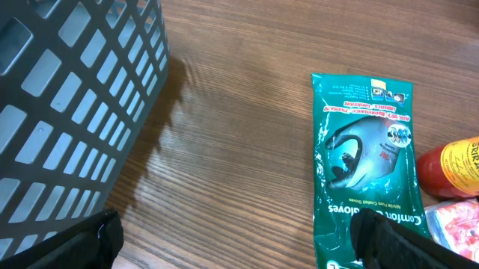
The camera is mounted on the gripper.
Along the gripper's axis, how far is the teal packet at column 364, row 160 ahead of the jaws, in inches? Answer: About 7.2 in, forward only.
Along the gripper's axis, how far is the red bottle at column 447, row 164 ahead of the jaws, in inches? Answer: About 5.9 in, forward only.
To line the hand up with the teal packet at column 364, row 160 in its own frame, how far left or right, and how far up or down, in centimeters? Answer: It's 15.4 cm right and 8.7 cm down in the gripper's frame.
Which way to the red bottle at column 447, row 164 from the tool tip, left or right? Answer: From what I can see, right.
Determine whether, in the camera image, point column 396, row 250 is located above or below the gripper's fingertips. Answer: Point column 396, row 250 appears below the gripper's fingertips in the camera image.
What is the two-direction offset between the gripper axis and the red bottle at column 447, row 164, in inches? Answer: The alignment correction needed for the red bottle at column 447, row 164 in the end effector's frame is 8.9 in right and 2.8 in down.
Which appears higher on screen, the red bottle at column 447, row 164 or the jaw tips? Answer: The red bottle at column 447, row 164 is higher in the picture.
